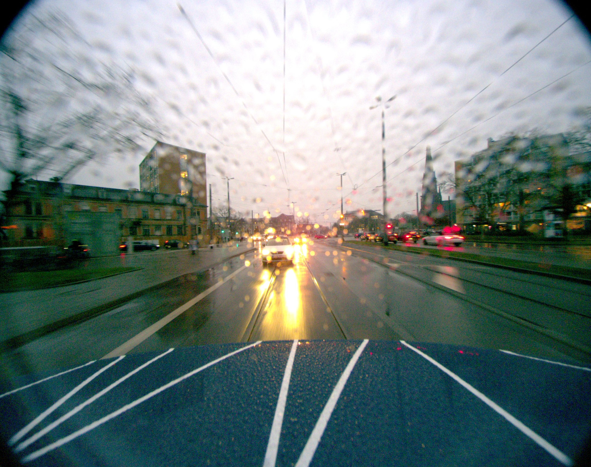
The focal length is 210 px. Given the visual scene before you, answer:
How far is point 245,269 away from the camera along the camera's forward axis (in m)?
10.5

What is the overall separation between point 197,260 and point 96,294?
8330 mm

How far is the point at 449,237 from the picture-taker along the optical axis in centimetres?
2000

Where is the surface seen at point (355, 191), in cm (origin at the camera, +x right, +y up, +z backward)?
(572, 429, -2006)

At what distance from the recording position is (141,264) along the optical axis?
13.5 m

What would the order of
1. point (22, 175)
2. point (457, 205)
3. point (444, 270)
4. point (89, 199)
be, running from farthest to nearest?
point (457, 205) > point (89, 199) > point (22, 175) > point (444, 270)

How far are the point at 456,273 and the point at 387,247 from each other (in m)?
12.5

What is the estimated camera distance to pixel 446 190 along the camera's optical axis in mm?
52091

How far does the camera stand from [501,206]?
148 feet

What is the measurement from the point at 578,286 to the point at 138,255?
27.1 m

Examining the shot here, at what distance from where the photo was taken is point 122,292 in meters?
6.49

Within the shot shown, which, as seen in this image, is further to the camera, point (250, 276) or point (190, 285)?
point (250, 276)

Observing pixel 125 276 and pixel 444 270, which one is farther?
pixel 125 276

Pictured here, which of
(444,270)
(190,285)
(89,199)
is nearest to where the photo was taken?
(190,285)

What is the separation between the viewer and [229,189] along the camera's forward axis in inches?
1744

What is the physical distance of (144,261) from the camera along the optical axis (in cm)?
1483

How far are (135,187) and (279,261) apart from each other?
6322cm

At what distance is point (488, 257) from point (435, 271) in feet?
22.6

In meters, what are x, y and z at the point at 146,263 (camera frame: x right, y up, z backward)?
(-9.98, -1.80, -13.74)

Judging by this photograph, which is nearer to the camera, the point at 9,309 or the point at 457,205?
the point at 9,309

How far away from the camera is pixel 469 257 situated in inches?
434

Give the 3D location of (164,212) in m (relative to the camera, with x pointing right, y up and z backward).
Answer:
(-35.25, 6.14, -55.32)

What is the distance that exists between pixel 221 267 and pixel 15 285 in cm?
732
